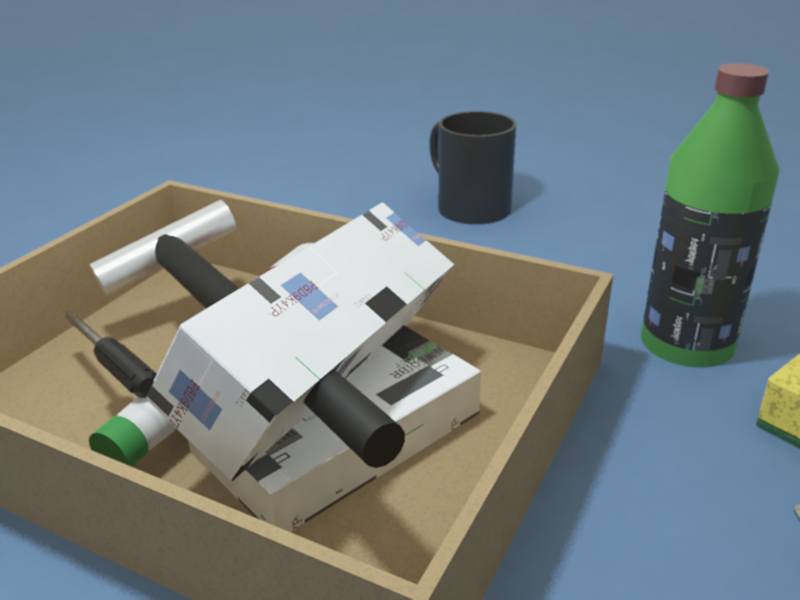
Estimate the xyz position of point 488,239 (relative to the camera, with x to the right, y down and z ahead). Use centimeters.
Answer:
(8.5, -5.8, 75.6)

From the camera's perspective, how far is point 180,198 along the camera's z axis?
2.285ft

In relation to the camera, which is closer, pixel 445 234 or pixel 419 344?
pixel 419 344

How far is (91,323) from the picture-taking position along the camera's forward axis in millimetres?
635

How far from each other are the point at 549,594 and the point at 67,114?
0.990m

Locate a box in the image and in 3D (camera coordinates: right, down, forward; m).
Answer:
[292,336], at (-0.058, 0.020, 0.420)

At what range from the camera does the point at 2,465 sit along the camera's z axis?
43.9 centimetres

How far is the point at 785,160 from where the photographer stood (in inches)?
35.99

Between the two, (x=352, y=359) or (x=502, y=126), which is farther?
(x=502, y=126)

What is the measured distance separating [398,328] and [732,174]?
240 mm

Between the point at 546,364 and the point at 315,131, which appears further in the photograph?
the point at 315,131

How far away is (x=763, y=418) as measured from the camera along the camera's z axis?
509 mm

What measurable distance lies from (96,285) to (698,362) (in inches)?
18.77

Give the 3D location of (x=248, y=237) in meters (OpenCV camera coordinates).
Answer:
(-0.132, -0.054, 0.680)

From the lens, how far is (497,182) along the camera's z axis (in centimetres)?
76.5

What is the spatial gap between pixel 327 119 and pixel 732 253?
26.51 inches

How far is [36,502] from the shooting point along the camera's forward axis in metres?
0.441

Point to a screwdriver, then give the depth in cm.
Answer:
[117,359], 48.8 cm

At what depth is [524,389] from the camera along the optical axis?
550mm
